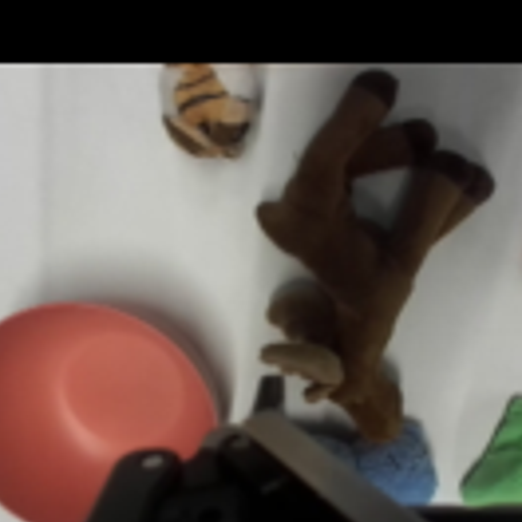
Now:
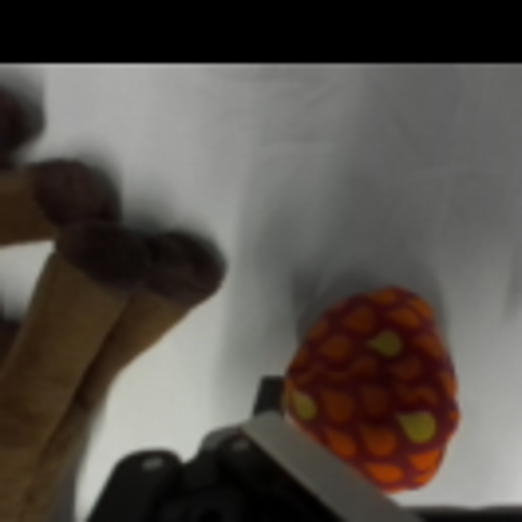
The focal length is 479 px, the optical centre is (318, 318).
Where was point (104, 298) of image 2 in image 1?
[455, 190]
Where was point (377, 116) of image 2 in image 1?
out of view
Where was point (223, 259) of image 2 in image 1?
[489, 178]
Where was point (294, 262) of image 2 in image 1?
out of view
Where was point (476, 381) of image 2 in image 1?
out of view
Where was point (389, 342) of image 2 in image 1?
out of view
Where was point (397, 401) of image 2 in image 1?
out of view
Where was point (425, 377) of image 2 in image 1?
out of view
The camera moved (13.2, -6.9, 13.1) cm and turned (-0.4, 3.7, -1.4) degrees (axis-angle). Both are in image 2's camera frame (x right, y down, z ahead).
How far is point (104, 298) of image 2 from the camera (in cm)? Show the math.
Match in image 1: (455, 190)
Lens distortion: small
With the camera's turn undone = (455, 190) rotated by (0.4, -3.7, 1.4) degrees = (425, 191)
Disparity in x = 425 − 104 = 321 px
Pixels from centre = 425 − 318 = 107 px
Depth = (focal length × move right − pixels from centre × move ahead) ÷ disparity = (479 × 13.2 − 107 × 13.1) ÷ 321 = (6322.8 − 1401.7) ÷ 321 = 4921.1 ÷ 321 = 15.3 cm
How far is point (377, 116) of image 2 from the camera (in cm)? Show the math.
Match in image 1: out of view, so can't triangulate
Depth by eye ≈ 17.9 cm
